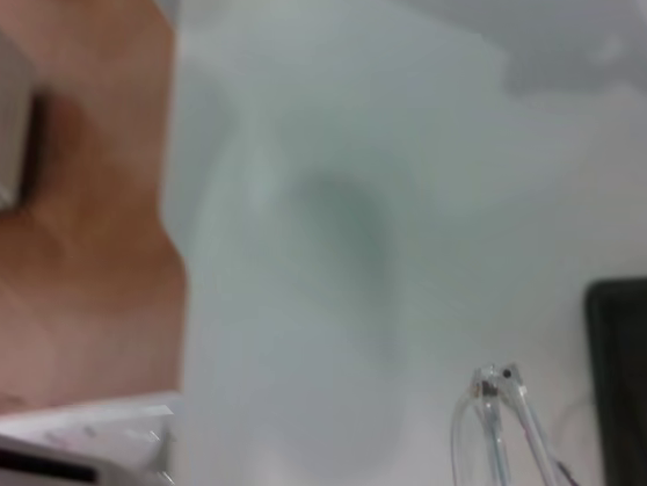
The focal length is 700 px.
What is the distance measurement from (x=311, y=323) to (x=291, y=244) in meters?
0.049

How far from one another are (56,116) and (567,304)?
1057mm

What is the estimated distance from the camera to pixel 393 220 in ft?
1.296

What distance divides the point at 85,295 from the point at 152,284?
104mm

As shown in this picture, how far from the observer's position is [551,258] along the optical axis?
36.8cm

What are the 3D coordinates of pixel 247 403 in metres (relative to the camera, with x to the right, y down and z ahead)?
(-0.040, 0.085, 0.374)

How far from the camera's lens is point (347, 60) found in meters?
0.446

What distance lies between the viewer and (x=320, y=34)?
460mm

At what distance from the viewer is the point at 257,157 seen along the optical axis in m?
0.431

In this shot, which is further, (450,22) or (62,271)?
(62,271)

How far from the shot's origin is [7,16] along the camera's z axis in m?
1.343

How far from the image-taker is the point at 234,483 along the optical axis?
361 millimetres

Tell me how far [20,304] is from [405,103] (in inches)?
33.03

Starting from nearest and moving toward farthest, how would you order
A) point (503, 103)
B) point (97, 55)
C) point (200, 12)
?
point (503, 103) < point (200, 12) < point (97, 55)

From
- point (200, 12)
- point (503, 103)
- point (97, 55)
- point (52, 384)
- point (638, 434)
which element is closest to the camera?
point (638, 434)

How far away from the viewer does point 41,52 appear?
128.4cm

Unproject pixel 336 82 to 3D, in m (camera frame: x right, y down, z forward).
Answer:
(0.008, -0.101, 0.441)

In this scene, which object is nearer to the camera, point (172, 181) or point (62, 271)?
point (172, 181)

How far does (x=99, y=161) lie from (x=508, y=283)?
3.011ft

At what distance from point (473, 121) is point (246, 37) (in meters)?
0.166

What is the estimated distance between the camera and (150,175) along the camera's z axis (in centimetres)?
111.3

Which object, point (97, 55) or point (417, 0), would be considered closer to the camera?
point (417, 0)

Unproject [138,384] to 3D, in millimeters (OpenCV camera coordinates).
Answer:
(-252, 193, 970)
